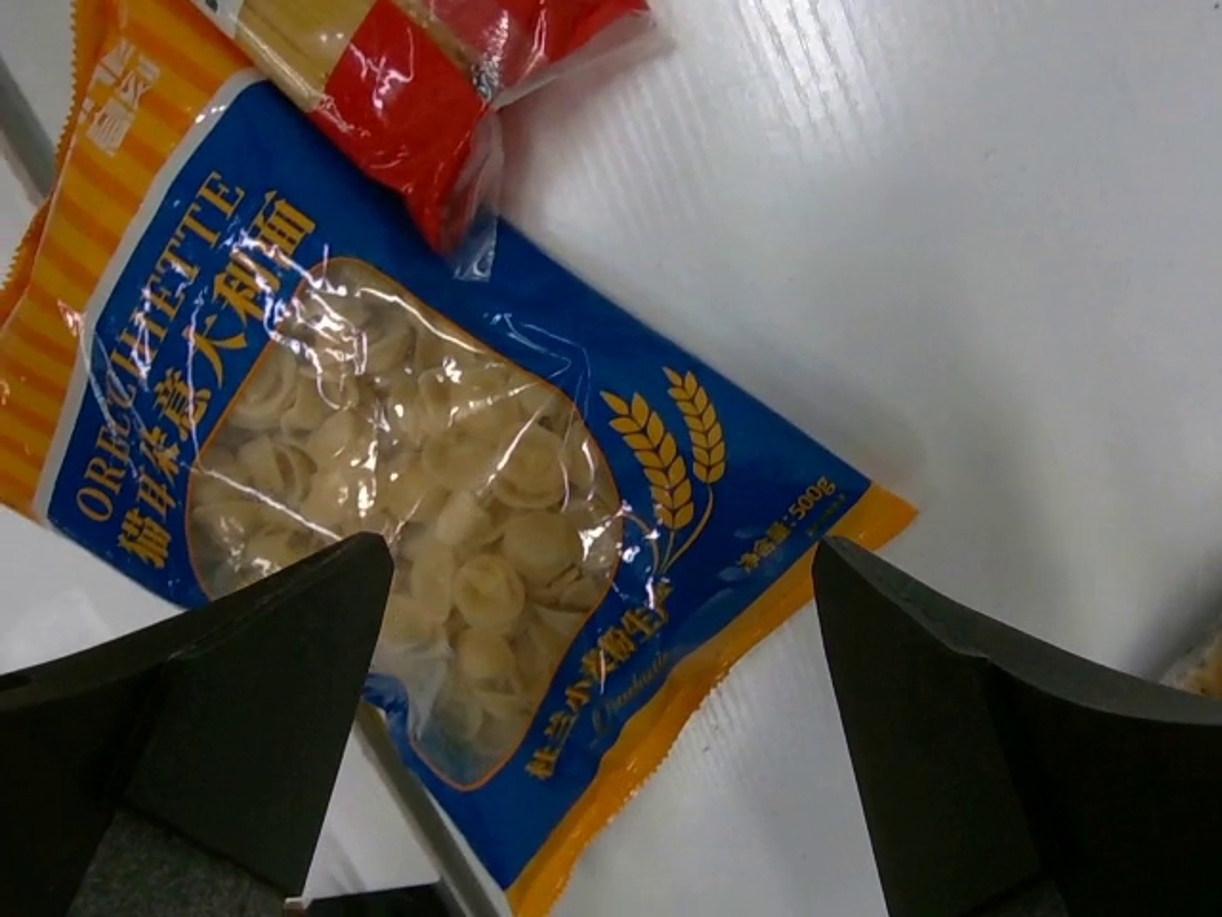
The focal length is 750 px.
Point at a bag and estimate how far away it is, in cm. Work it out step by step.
Pixel: (440, 495)
Edges: (32, 229), (700, 700)
Span in pixels = √((700 − 32)² + (700 − 229)²) = 817 px
Real span ≈ 24.2 cm
Distance from the camera = focal length × real span ÷ span in pixels = 750 × 24.2 ÷ 817 = 22.2 cm
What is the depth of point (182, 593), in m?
0.234
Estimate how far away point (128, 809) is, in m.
0.074
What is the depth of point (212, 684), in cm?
8.8
